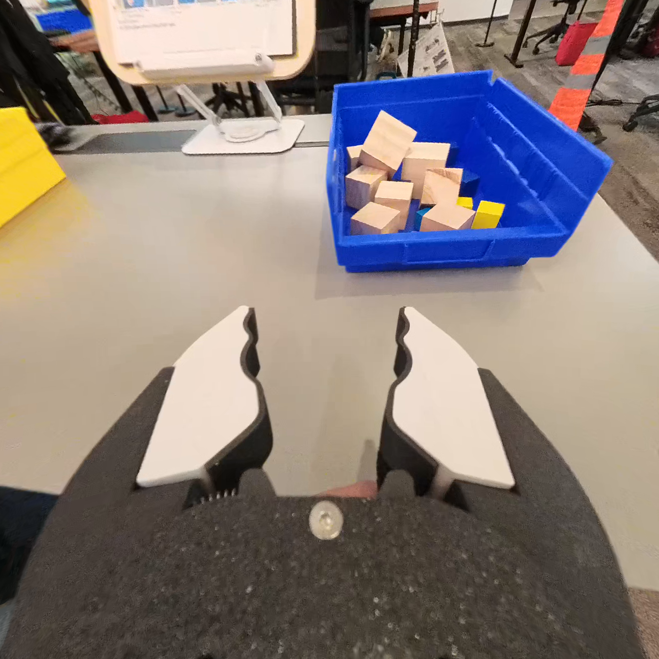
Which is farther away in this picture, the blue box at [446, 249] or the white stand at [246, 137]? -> The white stand is the farther one.
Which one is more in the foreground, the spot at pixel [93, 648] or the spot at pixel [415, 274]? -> It looks like the spot at pixel [93, 648] is nearer.
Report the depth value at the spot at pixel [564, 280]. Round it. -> I'd estimate 27 centimeters.
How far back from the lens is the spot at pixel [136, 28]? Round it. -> I'd say 41 centimeters.
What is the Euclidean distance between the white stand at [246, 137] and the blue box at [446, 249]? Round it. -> That's roughly 51 centimeters.
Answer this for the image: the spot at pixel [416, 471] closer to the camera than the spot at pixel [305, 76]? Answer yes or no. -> Yes.
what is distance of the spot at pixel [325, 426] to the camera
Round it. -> I'd say 21 centimeters.
